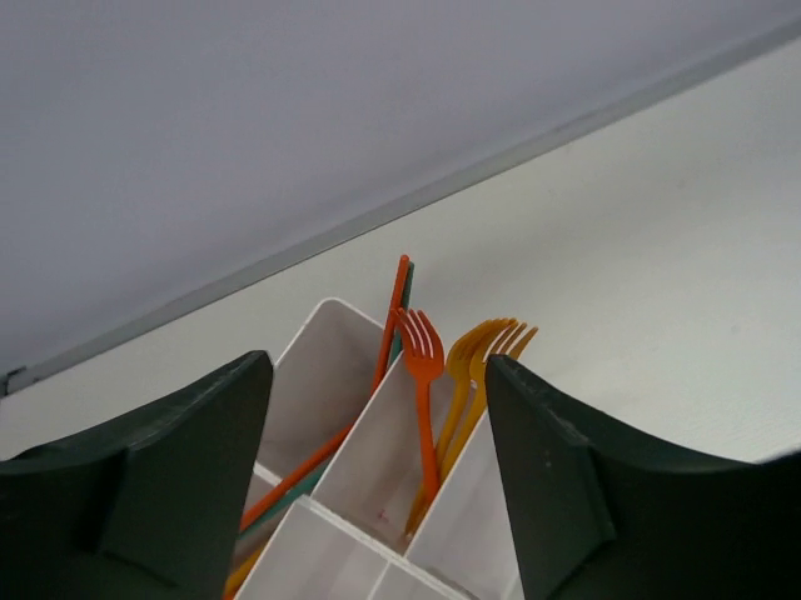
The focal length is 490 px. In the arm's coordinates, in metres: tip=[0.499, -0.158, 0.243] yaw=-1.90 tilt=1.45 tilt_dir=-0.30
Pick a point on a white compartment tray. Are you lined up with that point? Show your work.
White compartment tray: pixel (374, 463)
Going straight down, the gripper lands at: (451, 478)
Gap right in the picture ≈ -0.043 m
Gap up in the picture ≈ 0.009 m
Picture right, in the arm's axes = (cos(yaw), sin(yaw)) = (cos(-1.90), sin(-1.90)) = (-0.323, -0.946)
Picture up, in the arm's axes = (-sin(yaw), cos(yaw)) = (0.946, -0.323)
Move = gap right × picture right + gap up × picture up = -0.043 × (-0.323, -0.946) + 0.009 × (0.946, -0.323) = (0.022, 0.038) m
New position = tip + move = (0.499, -0.158) + (0.022, 0.038) = (0.521, -0.120) m
Length of the move = √(0.022² + 0.038²) = 0.044 m
Lined up (within 0.02 m)? 0.044 ≥ 0.02, so no
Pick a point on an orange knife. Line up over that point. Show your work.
Orange knife: pixel (391, 333)
Going straight down, the gripper lands at: (451, 478)
Gap right in the picture ≈ -0.019 m
Gap up in the picture ≈ 0.061 m
Picture right, in the arm's axes = (cos(yaw), sin(yaw)) = (cos(-1.90), sin(-1.90)) = (-0.323, -0.946)
Picture up, in the arm's axes = (-sin(yaw), cos(yaw)) = (0.946, -0.323)
Move = gap right × picture right + gap up × picture up = -0.019 × (-0.323, -0.946) + 0.061 × (0.946, -0.323) = (0.064, -0.002) m
New position = tip + move = (0.499, -0.158) + (0.064, -0.002) = (0.563, -0.160) m
Length of the move = √(0.064² + (-0.002)²) = 0.064 m
Lined up before moving (within 0.02 m)? 0.064 ≥ 0.02, so no
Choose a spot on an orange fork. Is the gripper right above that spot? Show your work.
Orange fork: pixel (427, 375)
Going straight down, the gripper lands at: (451, 478)
Gap right in the picture ≈ -0.003 m
Gap up in the picture ≈ 0.041 m
Picture right, in the arm's axes = (cos(yaw), sin(yaw)) = (cos(-1.90), sin(-1.90)) = (-0.323, -0.946)
Picture up, in the arm's axes = (-sin(yaw), cos(yaw)) = (0.946, -0.323)
Move = gap right × picture right + gap up × picture up = -0.003 × (-0.323, -0.946) + 0.041 × (0.946, -0.323) = (0.040, -0.010) m
New position = tip + move = (0.499, -0.158) + (0.040, -0.010) = (0.539, -0.168) m
Length of the move = √(0.040² + (-0.010)²) = 0.041 m
Lined up (within 0.02 m)? 0.041 ≥ 0.02, so no
